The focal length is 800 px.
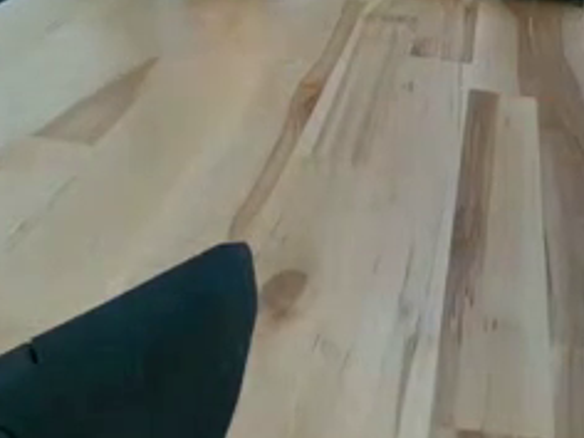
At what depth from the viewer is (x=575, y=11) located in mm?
648

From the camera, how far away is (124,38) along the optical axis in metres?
0.546

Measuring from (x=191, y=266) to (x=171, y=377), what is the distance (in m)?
0.016

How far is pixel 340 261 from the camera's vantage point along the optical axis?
35.9cm

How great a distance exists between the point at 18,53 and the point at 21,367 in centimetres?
47.5

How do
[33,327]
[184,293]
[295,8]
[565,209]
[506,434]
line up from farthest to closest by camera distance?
[295,8] → [565,209] → [33,327] → [506,434] → [184,293]

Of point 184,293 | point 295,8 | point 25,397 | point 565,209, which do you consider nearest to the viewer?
point 25,397

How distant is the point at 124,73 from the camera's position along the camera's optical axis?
50.4cm

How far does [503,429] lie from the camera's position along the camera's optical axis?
0.281m

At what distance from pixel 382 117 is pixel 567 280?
0.168 metres

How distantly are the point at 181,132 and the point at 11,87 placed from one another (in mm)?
103

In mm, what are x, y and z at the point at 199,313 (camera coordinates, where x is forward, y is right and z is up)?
(95, -9, -10)

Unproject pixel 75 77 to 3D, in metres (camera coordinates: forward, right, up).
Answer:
(0.499, -0.120, 0.082)

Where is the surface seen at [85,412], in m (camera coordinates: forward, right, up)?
(0.076, -0.017, -0.016)

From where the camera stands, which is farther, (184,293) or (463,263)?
(463,263)

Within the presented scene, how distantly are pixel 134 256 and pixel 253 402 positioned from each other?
97 millimetres

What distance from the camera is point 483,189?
409 millimetres

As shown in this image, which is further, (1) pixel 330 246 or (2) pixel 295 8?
(2) pixel 295 8

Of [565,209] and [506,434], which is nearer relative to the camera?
[506,434]

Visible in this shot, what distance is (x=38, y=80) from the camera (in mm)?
493

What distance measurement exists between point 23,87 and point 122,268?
0.176 m

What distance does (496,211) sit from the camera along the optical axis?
39.4 cm

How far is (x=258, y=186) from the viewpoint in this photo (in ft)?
1.335
